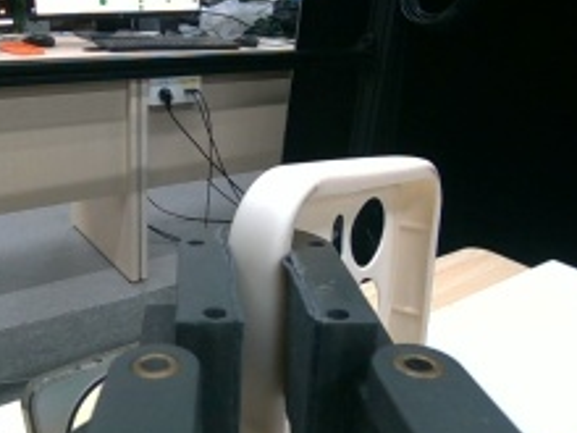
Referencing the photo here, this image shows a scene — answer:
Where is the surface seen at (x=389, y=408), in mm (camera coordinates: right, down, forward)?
(11, 22, 68)

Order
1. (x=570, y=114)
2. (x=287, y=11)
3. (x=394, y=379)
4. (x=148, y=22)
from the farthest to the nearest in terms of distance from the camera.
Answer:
(x=287, y=11) → (x=148, y=22) → (x=570, y=114) → (x=394, y=379)

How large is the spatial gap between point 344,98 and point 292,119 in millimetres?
146

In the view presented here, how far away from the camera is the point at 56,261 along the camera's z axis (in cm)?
194.9

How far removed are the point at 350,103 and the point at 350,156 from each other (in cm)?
14.3

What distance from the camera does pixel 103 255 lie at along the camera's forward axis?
2021 mm

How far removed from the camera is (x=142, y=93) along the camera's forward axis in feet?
5.249

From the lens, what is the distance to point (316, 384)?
0.260 ft

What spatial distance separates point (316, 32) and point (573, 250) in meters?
0.763

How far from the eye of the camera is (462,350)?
52.1 centimetres

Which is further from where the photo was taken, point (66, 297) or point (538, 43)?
point (66, 297)

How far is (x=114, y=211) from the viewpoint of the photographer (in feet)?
6.063

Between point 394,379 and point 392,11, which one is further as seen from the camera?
point 392,11

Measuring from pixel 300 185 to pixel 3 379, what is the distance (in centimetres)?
151.4

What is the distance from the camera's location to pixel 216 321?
7.7 cm

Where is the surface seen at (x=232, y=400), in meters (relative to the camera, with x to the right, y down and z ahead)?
(-0.008, 0.026, 0.080)

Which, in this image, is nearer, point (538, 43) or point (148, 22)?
point (538, 43)

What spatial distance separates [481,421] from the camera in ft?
0.210

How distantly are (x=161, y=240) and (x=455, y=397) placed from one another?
6.965 ft

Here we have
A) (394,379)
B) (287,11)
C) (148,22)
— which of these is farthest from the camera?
(287,11)

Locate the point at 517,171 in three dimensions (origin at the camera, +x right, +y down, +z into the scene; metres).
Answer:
(0.492, -0.095, 1.328)

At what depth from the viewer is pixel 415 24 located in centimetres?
145.3

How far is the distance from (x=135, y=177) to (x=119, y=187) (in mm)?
59
